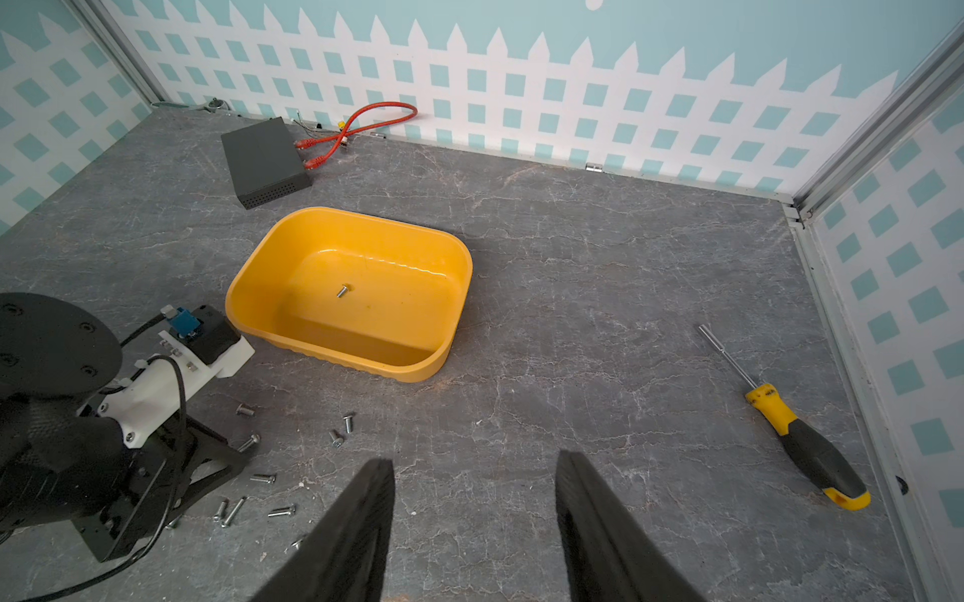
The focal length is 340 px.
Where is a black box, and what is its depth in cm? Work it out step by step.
Location: (260, 160)
Opposite edges: (231, 173), (295, 149)
Size in the image = √((295 − 231)² + (173 − 149)²) = 68 px
Real size ≈ 10.1 cm
Distance from the camera = focal length × real size ÷ size in the image = 340 × 10.1 ÷ 68 = 50.5 cm
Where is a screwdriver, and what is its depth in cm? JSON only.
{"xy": [803, 443], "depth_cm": 31.6}
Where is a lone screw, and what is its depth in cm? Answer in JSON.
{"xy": [342, 291], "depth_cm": 42.6}
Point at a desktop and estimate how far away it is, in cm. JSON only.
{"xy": [573, 313], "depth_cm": 41.6}
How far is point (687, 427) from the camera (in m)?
0.346
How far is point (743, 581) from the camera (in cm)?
28.2
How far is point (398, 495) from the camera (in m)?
0.315
